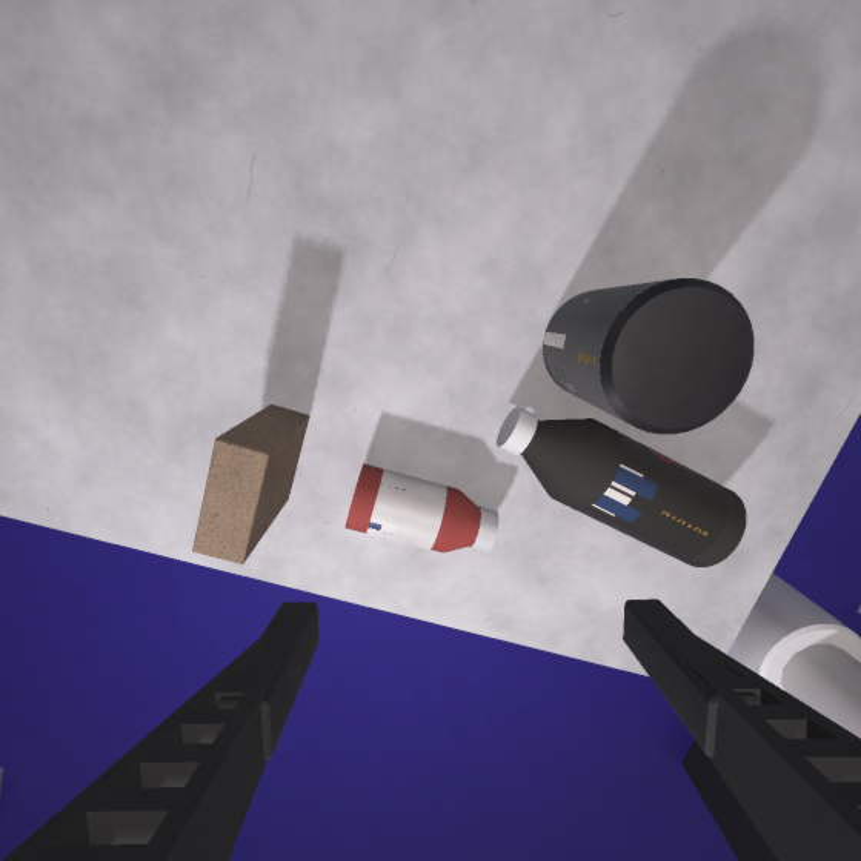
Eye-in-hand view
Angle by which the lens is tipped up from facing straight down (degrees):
15
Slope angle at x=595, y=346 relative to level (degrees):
89
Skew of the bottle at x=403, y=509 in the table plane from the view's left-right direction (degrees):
16
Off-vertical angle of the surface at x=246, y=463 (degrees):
90
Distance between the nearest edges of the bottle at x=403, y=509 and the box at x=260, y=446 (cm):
4.6
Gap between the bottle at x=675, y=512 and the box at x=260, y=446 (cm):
13.1
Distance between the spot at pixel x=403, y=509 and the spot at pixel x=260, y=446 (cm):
10.2
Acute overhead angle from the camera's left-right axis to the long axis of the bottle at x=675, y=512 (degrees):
27
